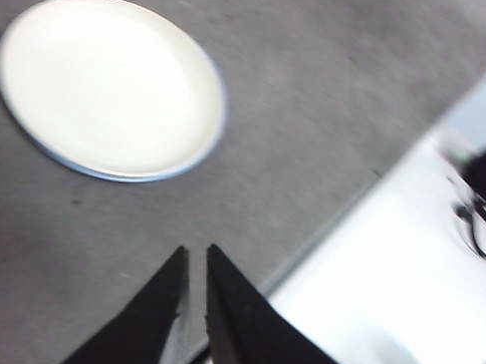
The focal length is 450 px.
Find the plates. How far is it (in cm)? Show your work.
Position in the image: (111, 88)
Edges: (31, 7), (191, 167)
Apparent size = √((191 - 31)² + (167 - 7)²) = 226 px
Physical size ≈ 22.1 cm
Depth = focal length · physical size / apparent size = 450 · 22.1 / 226 = 44.0 cm
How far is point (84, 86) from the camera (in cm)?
43.7
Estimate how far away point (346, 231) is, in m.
0.449
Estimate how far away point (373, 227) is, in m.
0.459
